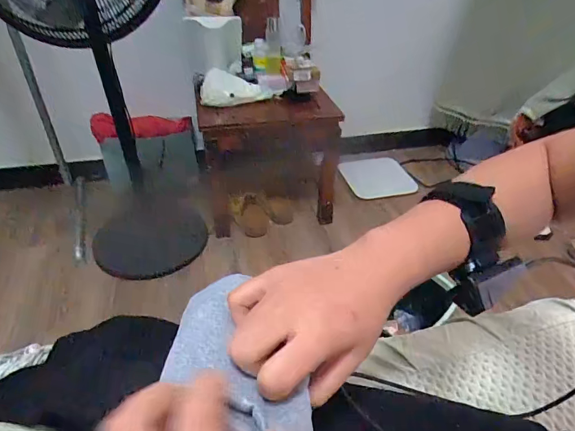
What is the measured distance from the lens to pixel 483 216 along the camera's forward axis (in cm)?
33.6

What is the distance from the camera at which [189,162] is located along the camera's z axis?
1495 mm

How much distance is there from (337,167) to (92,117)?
3.051ft

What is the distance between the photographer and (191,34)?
1268 millimetres

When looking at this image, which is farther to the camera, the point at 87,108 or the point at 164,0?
the point at 87,108

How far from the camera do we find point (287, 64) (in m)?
1.397

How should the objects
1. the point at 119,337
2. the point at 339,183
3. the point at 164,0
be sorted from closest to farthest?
the point at 119,337 → the point at 164,0 → the point at 339,183

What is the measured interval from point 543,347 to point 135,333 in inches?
22.60

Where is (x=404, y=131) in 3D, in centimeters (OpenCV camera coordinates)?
(58.4, -41.7, 202.2)

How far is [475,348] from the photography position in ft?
1.778

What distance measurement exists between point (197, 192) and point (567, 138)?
1.269 meters

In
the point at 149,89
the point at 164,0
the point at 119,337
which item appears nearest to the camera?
the point at 119,337

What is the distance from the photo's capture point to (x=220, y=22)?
50.34 inches

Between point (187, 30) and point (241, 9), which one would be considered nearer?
point (187, 30)

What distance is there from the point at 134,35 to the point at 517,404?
4.097ft

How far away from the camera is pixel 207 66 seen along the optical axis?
1.403 metres

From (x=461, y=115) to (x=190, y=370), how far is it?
6.293 feet

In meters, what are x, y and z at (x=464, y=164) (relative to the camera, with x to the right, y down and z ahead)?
(0.800, -0.231, 1.842)

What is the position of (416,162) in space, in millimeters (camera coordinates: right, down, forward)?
(644, -266, 2025)

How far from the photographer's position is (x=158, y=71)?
54.44 inches

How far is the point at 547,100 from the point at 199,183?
4.546ft

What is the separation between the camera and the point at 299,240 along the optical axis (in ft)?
5.422

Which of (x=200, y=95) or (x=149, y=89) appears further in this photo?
(x=149, y=89)
